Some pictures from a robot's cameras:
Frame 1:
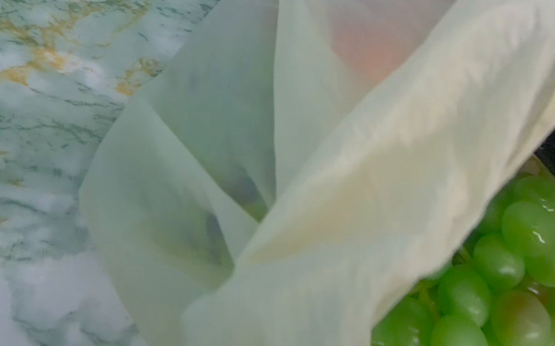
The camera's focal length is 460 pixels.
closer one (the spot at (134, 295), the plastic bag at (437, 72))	the plastic bag at (437, 72)
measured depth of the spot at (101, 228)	7 inches
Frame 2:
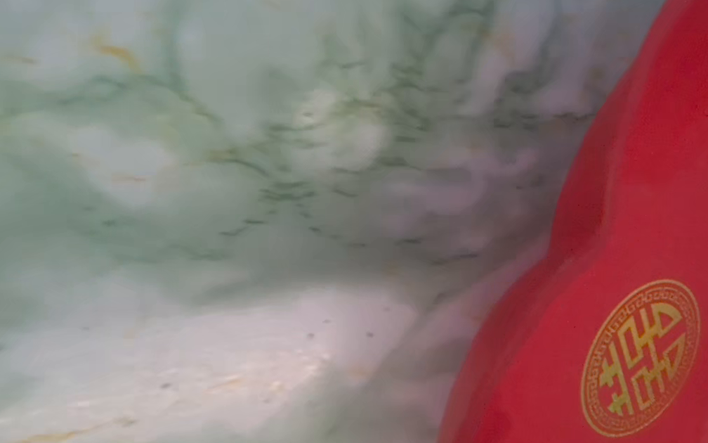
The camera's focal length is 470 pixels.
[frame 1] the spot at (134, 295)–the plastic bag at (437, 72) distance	5 inches
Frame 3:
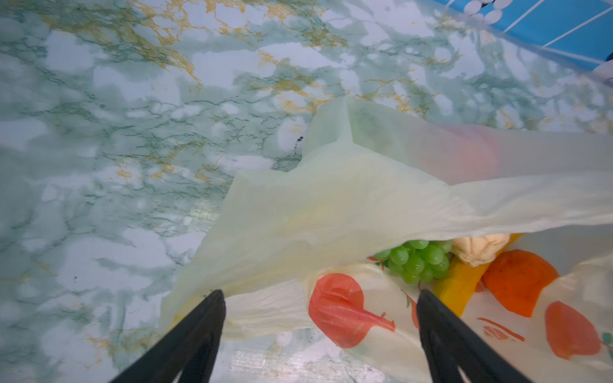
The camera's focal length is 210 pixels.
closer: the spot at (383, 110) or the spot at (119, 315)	the spot at (119, 315)
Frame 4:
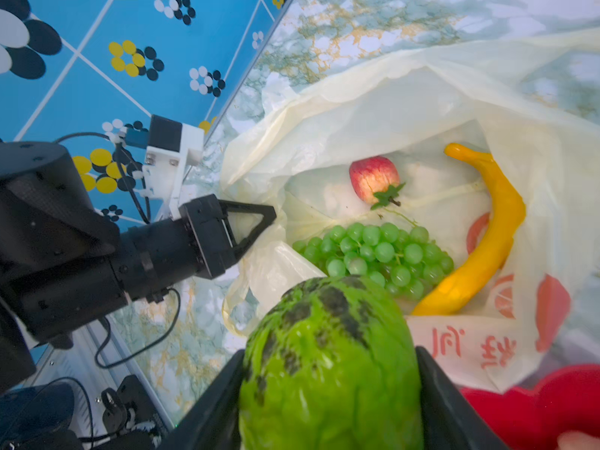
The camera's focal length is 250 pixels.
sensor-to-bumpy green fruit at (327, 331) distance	3 inches
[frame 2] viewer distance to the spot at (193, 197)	5 inches
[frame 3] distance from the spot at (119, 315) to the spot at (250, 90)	10 inches
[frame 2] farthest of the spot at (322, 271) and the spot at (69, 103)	the spot at (322, 271)
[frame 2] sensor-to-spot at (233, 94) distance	5 inches
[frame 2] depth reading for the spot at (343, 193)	5 inches
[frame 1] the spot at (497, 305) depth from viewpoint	7 inches
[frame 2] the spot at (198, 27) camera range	5 inches
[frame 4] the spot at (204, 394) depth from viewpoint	3 inches
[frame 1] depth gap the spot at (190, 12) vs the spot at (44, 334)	1 inch
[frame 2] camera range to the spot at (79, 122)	5 inches
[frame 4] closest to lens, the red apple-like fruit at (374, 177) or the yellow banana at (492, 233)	the yellow banana
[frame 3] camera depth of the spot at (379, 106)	11 inches
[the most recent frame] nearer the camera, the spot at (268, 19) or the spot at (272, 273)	the spot at (272, 273)
